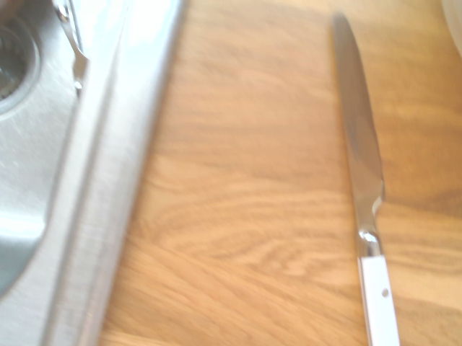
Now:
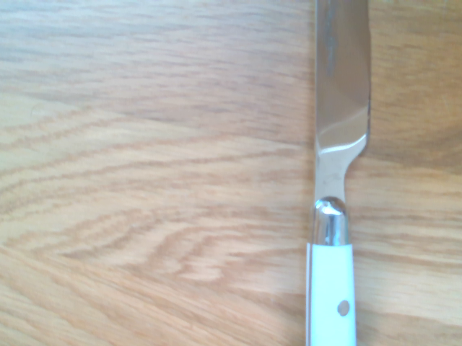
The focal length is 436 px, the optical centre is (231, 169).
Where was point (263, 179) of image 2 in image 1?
[332, 215]
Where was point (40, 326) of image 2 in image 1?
[195, 299]
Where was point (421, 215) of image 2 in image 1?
[427, 240]
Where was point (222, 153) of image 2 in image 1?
[308, 199]
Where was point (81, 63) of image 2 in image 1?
[227, 144]
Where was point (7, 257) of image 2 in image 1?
[177, 257]
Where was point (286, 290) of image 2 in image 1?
[345, 283]
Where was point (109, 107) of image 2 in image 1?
[242, 169]
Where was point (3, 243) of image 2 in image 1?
[174, 248]
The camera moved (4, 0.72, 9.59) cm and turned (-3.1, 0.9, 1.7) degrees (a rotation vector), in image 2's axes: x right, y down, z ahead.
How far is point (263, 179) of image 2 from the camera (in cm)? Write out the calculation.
Same point in image 1: (332, 215)
Lens distortion: small
With the camera's turn undone = (332, 215) rotated by (3.1, -0.9, -1.7) degrees = (325, 188)
Disparity in x = 325 - 263 = 62 px
Pixels from centre = 325 - 231 = 94 px
Depth = (focal length · move right - pixels from centre · move ahead) / disparity = (436 · 4 - 94 · 9.59) / 62 = (1744 - 901.46) / 62 = 842.54 / 62 = 13.6 cm
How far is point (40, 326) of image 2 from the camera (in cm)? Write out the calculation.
Same point in image 1: (195, 299)
Lens distortion: small
With the camera's turn undone = (195, 299) rotated by (3.1, -0.9, -1.7) degrees = (192, 275)
Disparity in x = 192 - 40 = 152 px
Pixels from centre = 192 - 231 = -39 px
Depth = (focal length · move right - pixels from centre · move ahead) / disparity = (436 · 4 - (-39) · 9.59) / 152 = (1744 - (-374.01)) / 152 = 2118.01 / 152 = 13.9 cm
